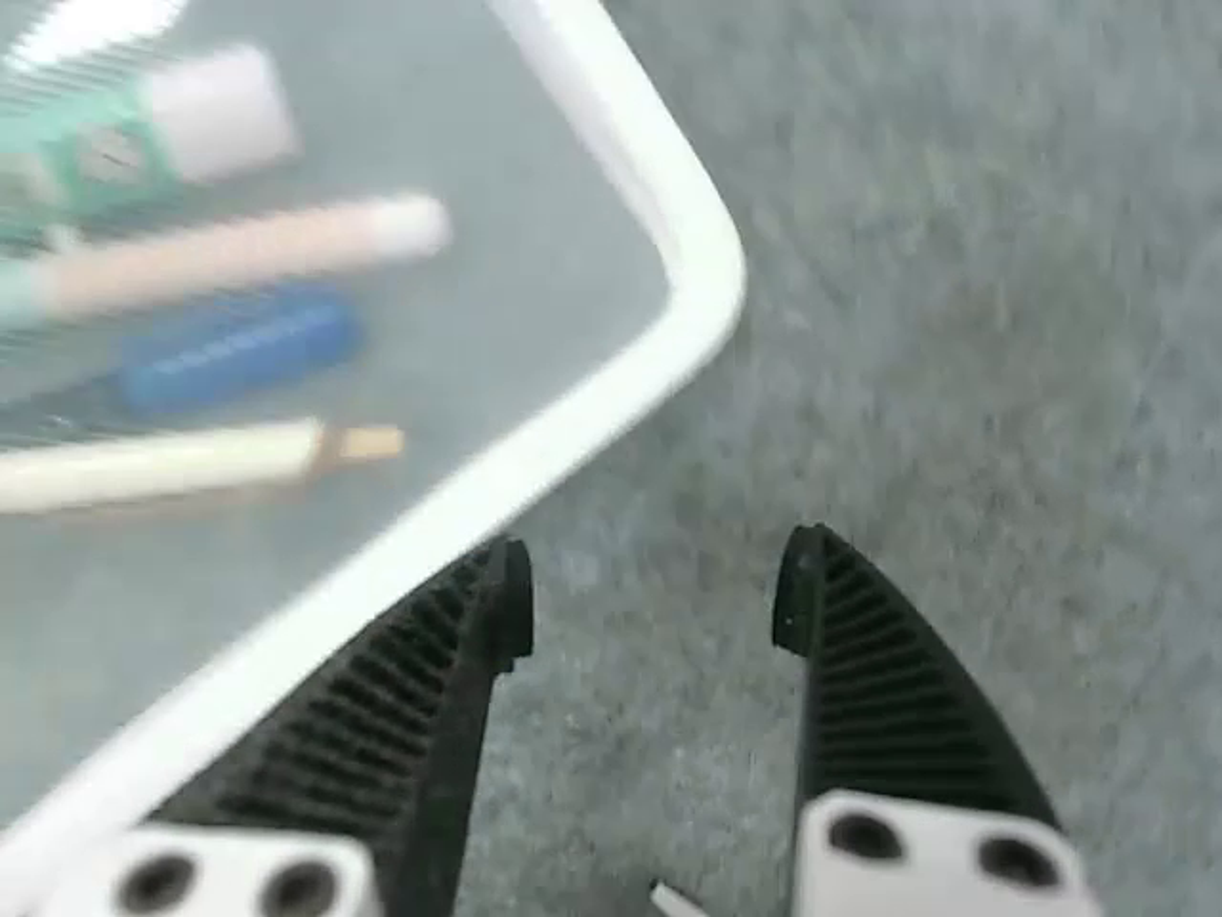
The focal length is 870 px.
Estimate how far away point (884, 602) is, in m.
0.113
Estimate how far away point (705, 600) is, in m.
0.172
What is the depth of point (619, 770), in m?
0.169
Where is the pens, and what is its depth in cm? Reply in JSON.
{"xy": [228, 258], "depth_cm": 16.1}
